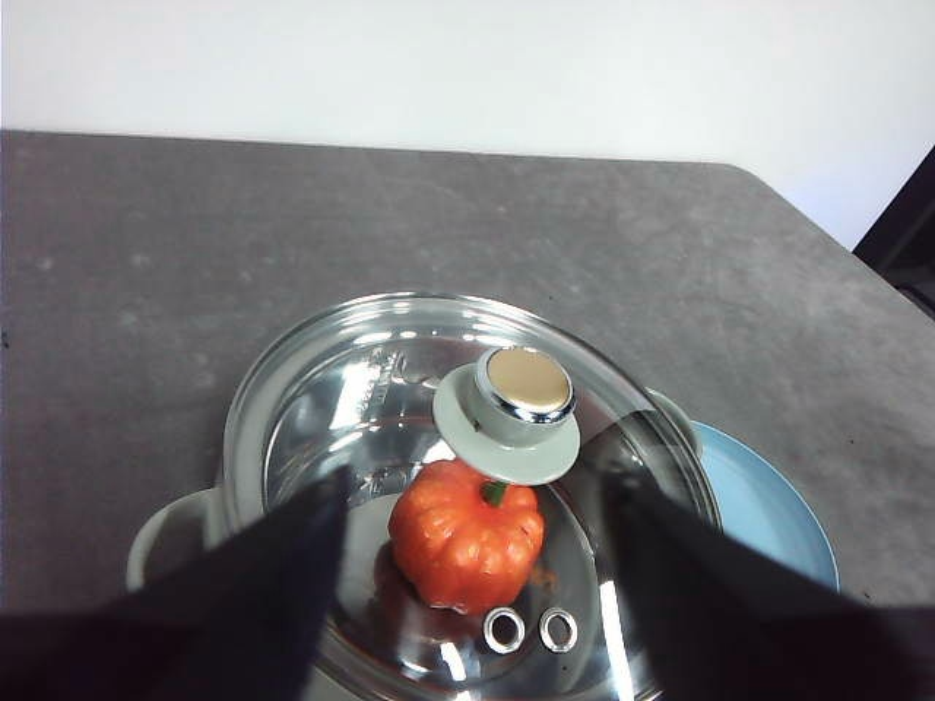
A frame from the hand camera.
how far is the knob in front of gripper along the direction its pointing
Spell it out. one hundred thirty-two millimetres
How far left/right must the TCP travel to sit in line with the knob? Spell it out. right by fifteen millimetres
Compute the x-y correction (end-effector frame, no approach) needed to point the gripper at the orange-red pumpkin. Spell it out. left by six millimetres, down by one hundred twenty-four millimetres
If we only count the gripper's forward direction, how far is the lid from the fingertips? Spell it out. two hundred twenty-six millimetres
